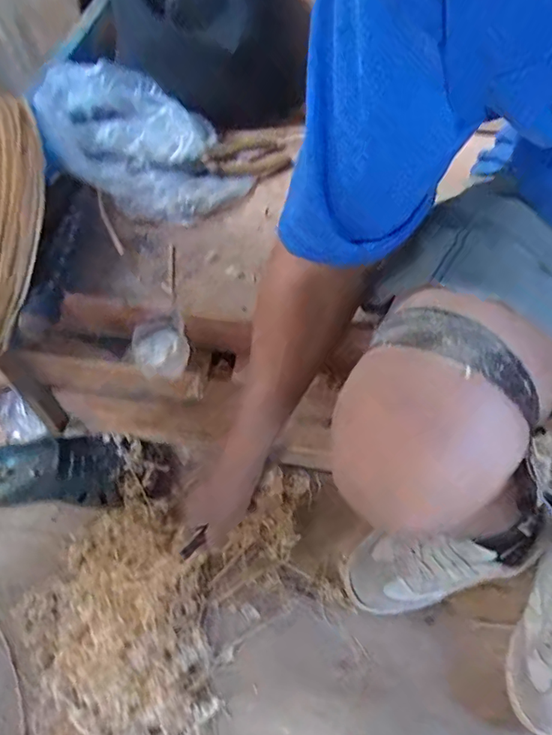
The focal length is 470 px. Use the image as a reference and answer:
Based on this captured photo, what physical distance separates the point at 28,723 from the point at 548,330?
0.628m

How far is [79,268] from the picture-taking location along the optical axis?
44.6 cm

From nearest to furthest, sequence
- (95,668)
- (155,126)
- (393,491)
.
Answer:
(393,491), (95,668), (155,126)

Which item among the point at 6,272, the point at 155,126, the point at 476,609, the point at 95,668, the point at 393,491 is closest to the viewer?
the point at 393,491

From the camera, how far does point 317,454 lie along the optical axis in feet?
2.028

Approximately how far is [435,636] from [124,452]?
45.4 centimetres

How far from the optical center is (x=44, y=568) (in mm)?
591

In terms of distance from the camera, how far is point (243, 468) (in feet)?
1.429

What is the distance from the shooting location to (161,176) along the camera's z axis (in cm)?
51.6

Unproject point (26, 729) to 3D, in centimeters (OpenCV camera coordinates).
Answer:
(-26.4, 38.4, 50.3)

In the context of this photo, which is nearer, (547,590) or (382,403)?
(382,403)

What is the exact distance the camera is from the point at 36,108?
0.468m

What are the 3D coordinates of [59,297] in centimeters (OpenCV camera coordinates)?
(-19.8, -6.4, 43.3)

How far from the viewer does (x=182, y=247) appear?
49.3 centimetres

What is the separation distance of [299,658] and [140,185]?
1.849ft

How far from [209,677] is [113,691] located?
0.107m

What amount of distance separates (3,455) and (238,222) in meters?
0.455

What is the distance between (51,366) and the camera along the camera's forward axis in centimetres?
51.2

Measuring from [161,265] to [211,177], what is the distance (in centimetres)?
13.1

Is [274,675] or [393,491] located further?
[274,675]

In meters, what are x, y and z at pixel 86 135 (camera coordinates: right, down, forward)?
(-0.202, -0.248, 0.505)

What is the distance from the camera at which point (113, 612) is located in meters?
0.521

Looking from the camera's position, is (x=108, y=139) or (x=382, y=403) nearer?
(x=382, y=403)
